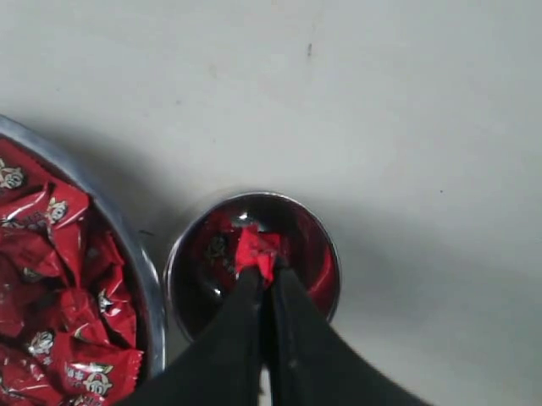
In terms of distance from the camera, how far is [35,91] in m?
0.219

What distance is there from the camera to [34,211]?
198 millimetres

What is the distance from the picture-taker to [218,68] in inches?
9.34

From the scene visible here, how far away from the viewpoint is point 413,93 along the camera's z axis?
0.849 feet

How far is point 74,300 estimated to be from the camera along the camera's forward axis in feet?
0.651

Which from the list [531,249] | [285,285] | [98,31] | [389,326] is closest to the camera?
[285,285]

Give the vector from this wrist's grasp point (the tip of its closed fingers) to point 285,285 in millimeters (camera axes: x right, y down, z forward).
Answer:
(4, -7, -18)

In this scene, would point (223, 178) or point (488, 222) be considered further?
point (488, 222)

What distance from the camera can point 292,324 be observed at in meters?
0.085

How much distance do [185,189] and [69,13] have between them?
0.366 feet

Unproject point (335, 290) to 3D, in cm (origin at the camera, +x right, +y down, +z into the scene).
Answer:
(2.6, 4.1, 16.4)

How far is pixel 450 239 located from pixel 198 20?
0.199 meters

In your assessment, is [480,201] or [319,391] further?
[480,201]

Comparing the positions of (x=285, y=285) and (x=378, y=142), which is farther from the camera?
(x=378, y=142)

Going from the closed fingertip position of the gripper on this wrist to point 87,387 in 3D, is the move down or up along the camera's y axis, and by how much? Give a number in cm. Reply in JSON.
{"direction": "down", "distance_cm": 6.0}

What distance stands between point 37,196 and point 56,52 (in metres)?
0.079

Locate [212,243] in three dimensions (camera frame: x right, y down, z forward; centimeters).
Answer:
(-2.9, 2.9, 20.7)

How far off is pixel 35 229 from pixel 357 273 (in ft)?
0.567

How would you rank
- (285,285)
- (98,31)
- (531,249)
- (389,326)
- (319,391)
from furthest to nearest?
1. (531,249)
2. (389,326)
3. (98,31)
4. (285,285)
5. (319,391)

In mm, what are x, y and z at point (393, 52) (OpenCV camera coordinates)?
(76, -82, 258)

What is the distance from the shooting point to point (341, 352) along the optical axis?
7.5 cm

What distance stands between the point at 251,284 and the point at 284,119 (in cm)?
15.5

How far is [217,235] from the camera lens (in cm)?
20.7

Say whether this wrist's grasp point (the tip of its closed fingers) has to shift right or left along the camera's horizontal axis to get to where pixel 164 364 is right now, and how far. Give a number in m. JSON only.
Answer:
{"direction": "left", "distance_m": 0.047}

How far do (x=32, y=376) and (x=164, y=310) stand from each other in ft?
0.233

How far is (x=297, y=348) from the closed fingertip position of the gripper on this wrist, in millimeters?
45

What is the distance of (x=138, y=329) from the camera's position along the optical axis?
0.204 meters
